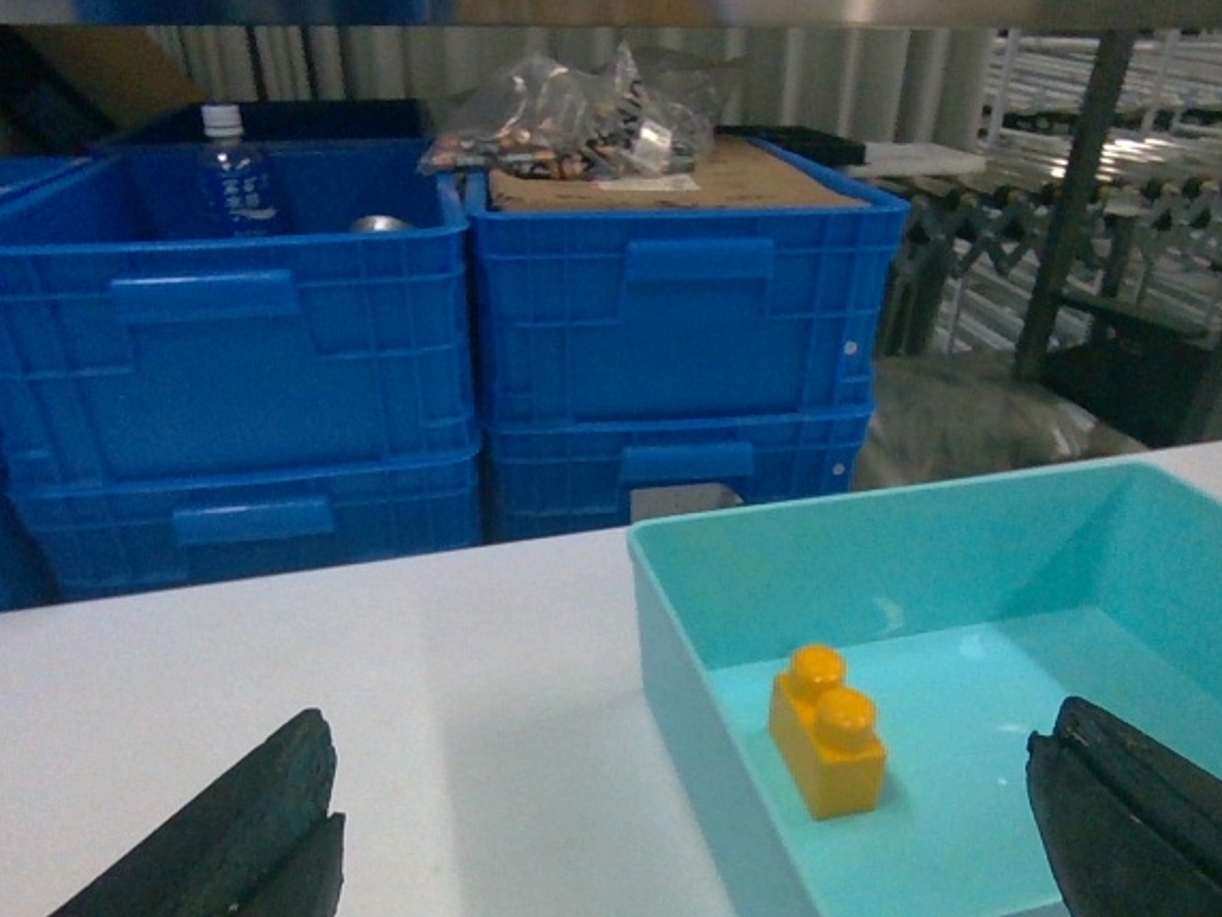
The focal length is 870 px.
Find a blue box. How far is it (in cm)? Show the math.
Position in the image: (663, 313)
Opposite edges: (478, 301), (887, 271)
Size in pixels = √((887 - 478)² + (301 - 271)²) = 410 px
Real size ≈ 30.7 cm
Distance = focal length · real size / size in pixels = 870 · 30.7 / 410 = 65.1 cm
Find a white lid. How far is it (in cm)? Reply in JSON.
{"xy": [221, 118], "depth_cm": 77.5}
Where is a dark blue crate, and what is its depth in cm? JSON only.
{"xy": [150, 349], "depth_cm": 53.6}
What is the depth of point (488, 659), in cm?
49.9
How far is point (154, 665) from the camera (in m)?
0.49
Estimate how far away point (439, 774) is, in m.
0.42
